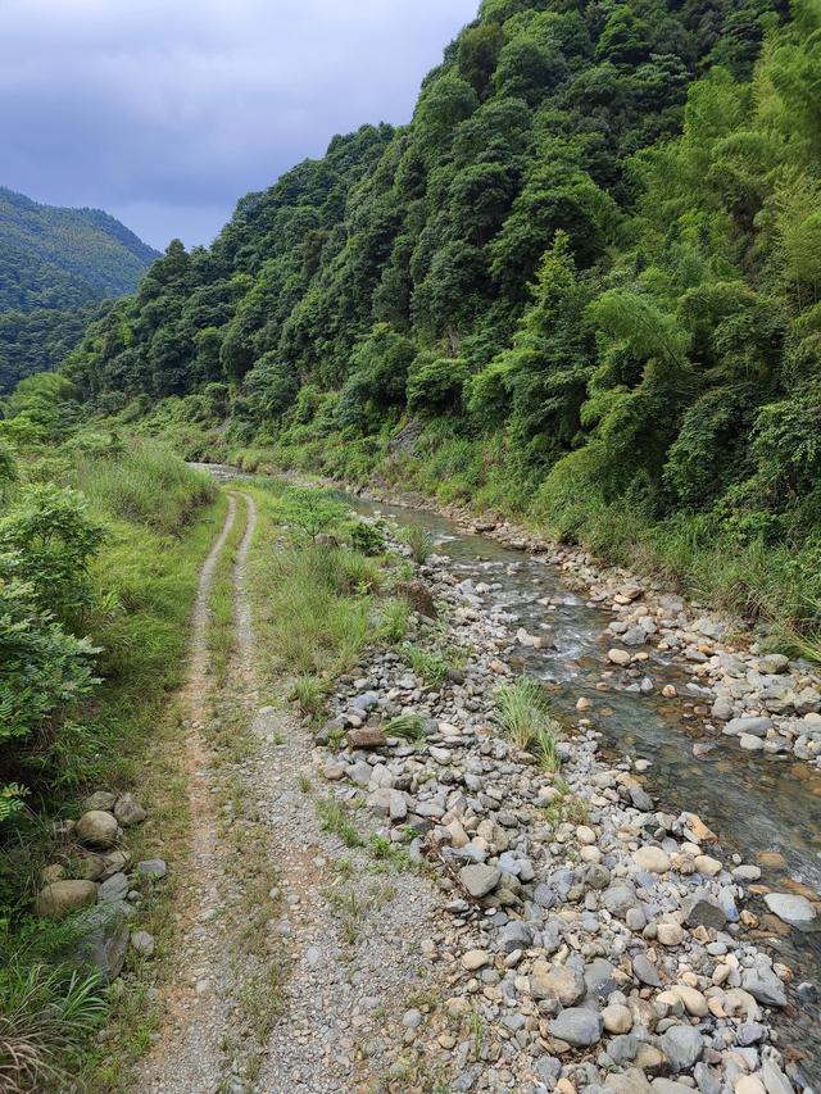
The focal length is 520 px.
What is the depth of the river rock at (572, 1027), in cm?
326.6
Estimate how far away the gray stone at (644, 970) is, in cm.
373.0
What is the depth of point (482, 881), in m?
4.277
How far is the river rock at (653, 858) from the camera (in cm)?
482.8
